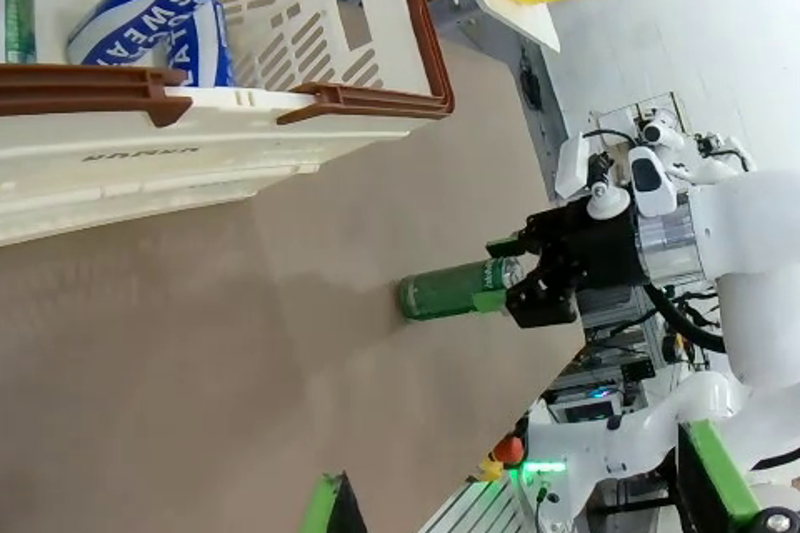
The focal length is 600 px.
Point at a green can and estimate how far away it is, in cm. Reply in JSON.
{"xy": [474, 285], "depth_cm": 61.1}
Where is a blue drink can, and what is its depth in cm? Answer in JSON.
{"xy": [197, 47], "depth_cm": 39.6}
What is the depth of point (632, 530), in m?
3.79
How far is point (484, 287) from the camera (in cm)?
60.6
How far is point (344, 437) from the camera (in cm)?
52.6
